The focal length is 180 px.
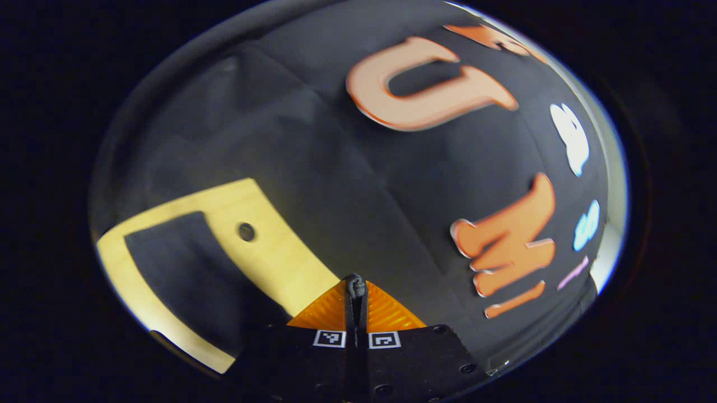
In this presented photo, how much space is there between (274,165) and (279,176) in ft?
0.15

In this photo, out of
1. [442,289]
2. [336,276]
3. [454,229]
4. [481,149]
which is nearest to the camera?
[481,149]

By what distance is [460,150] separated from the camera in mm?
368

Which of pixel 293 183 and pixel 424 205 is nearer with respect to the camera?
pixel 424 205

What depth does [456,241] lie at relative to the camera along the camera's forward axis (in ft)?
1.49

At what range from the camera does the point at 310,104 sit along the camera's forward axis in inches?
17.34

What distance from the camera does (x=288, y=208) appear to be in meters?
0.60

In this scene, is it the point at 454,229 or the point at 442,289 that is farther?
the point at 442,289

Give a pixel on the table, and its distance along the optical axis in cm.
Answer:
(325, 209), 55.5 cm

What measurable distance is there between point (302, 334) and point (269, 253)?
496 mm

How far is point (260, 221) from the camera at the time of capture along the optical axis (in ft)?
1.72

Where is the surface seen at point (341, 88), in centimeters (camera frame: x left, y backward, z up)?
(4.4, -39.8, 36.9)

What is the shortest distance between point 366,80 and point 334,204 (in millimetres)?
418

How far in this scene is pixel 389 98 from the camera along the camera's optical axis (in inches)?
14.43

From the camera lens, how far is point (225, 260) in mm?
327

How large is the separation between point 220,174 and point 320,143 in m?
0.46

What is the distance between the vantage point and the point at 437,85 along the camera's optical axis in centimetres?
31.6

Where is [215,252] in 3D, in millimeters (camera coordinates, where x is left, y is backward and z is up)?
(339, -313, -129)
